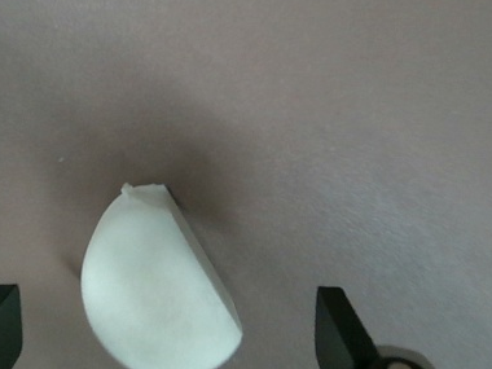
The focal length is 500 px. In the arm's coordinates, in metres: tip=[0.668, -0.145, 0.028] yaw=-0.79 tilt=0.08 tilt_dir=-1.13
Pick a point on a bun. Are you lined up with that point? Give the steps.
Bun: pixel (158, 286)
Where the gripper would land: (167, 312)
Error right in the picture ≈ -0.004 m
Error up in the picture ≈ 0.009 m
Picture right, in the arm's axes = (cos(yaw), sin(yaw)) = (cos(-0.79), sin(-0.79)) = (0.704, -0.710)
Picture up, in the arm's axes = (-sin(yaw), cos(yaw)) = (0.710, 0.704)
Move = error right · picture right + error up · picture up = -0.004 · (0.704, -0.710) + 0.009 · (0.710, 0.704) = (0.004, 0.009) m
Goal = tip + move = (0.668, -0.145) + (0.004, 0.009) = (0.672, -0.136) m
Length of the move = √(0.004² + 0.009²) = 0.010 m
Lined up (within 0.02 m)? 0.010 < 0.02, so yes
